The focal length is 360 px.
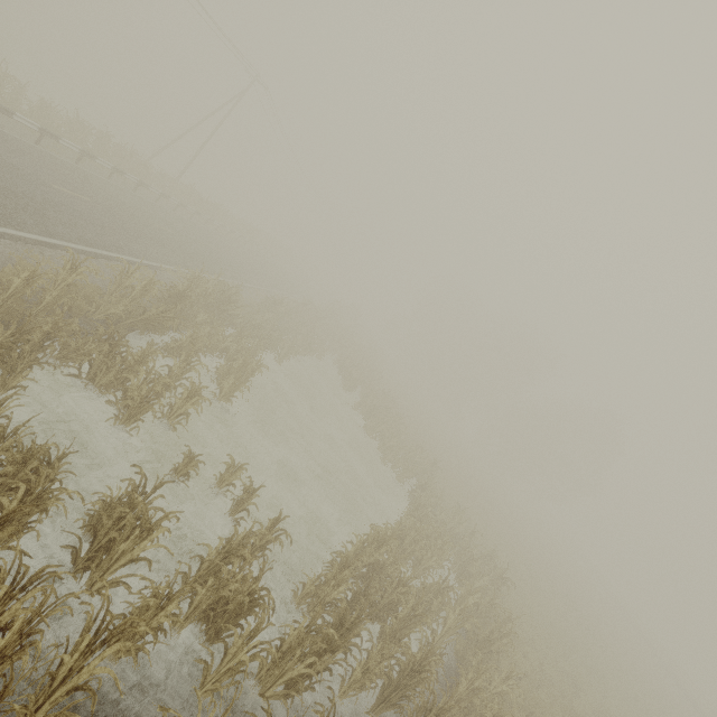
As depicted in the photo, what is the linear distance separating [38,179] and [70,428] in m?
11.1

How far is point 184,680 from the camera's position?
221 inches

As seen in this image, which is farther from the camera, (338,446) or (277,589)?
(338,446)

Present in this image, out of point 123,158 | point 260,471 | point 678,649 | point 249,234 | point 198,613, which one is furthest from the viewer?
point 678,649

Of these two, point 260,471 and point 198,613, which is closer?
point 198,613

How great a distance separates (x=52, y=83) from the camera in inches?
1197

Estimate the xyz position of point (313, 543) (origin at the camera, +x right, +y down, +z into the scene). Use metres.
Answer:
(-1.39, 5.67, 10.96)

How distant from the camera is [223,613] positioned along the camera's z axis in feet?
20.4

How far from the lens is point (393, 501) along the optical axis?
18281 mm

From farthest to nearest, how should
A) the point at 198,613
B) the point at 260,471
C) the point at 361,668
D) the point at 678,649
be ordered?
the point at 678,649, the point at 260,471, the point at 361,668, the point at 198,613

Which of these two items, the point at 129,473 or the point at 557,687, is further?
the point at 557,687

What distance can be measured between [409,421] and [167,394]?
80.2 feet

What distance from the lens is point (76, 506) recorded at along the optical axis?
259 inches

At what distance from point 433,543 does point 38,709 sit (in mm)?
12253

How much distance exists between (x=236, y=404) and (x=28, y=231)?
323 inches

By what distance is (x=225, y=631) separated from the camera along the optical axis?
6.14 m

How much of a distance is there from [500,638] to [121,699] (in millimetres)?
10862

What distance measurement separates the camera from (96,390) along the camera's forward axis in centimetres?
834
